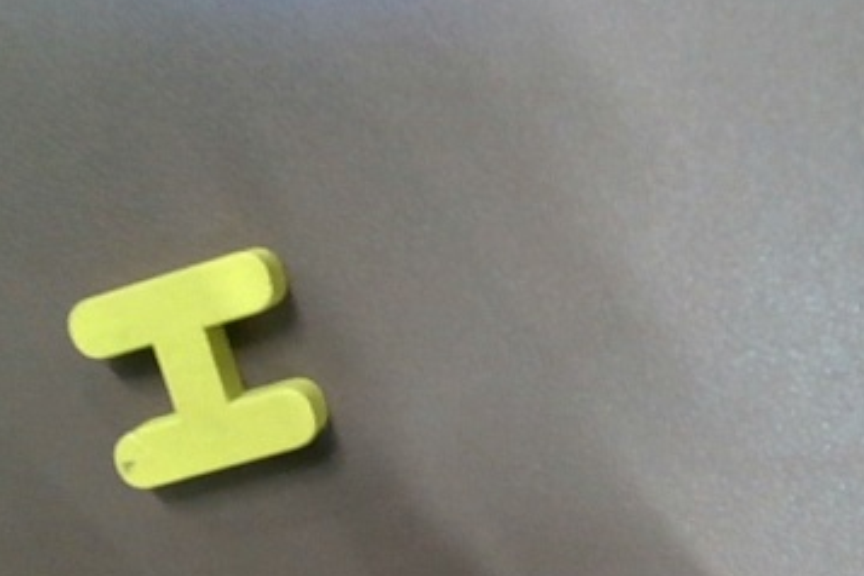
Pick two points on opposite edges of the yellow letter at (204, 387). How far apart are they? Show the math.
Actual size: about 2.9 cm
Opposite edges: (168, 275), (229, 466)
Apparent size = sqrt((229 - 168)^2 + (466 - 275)^2) = 201 px
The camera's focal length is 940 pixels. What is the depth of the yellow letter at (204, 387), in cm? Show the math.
Depth = focal length * actual size / apparent size = 940 * 2.9 / 201 = 13.6 cm
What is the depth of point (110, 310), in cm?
13.5
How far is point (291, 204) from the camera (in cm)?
14.0
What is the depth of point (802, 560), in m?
0.141
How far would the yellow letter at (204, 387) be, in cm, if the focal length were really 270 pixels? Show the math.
Depth = focal length * actual size / apparent size = 270 * 2.9 / 201 = 3.9 cm
